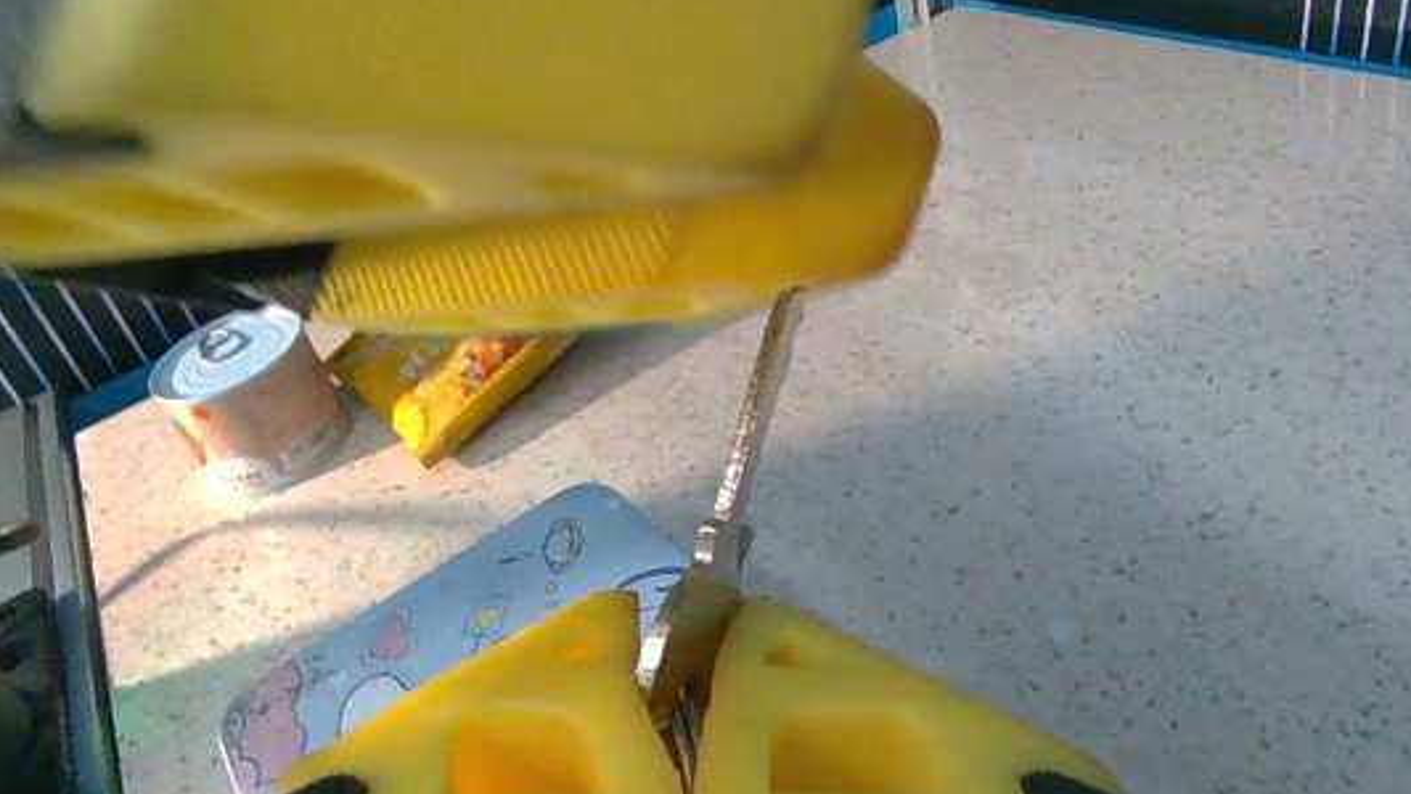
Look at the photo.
<question>Is the breadth of the small can smaller than 30 mm? Reply YES or NO.</question>
<answer>NO</answer>
